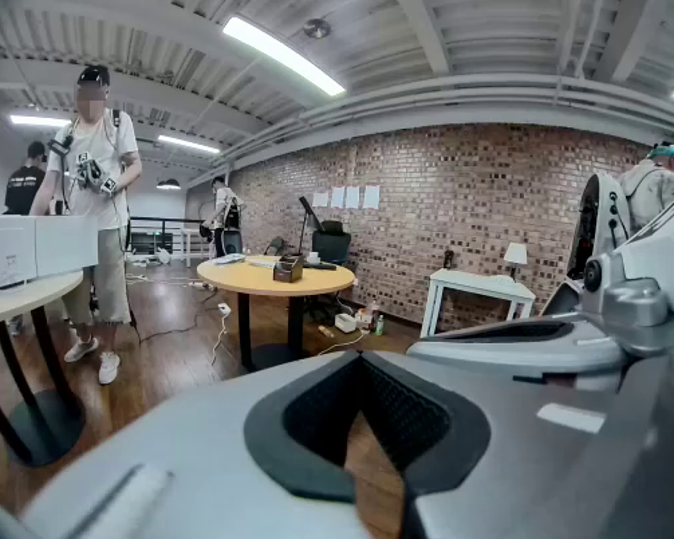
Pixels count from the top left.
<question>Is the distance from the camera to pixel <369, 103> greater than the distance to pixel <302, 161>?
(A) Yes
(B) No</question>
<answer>B</answer>
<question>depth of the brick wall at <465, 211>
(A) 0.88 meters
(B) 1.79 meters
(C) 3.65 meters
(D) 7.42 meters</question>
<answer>B</answer>
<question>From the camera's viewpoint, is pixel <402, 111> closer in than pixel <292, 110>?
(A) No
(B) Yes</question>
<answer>B</answer>
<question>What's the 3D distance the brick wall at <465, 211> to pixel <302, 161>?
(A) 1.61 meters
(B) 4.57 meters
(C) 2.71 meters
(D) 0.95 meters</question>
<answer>C</answer>
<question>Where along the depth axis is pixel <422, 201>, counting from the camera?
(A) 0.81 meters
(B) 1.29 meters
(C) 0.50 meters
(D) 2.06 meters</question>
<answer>D</answer>
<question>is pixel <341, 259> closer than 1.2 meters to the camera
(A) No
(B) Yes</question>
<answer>A</answer>
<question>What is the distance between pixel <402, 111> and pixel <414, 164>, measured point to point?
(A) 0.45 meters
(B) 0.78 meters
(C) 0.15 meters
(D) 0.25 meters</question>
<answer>B</answer>
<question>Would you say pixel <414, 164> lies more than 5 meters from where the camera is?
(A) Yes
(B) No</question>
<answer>B</answer>
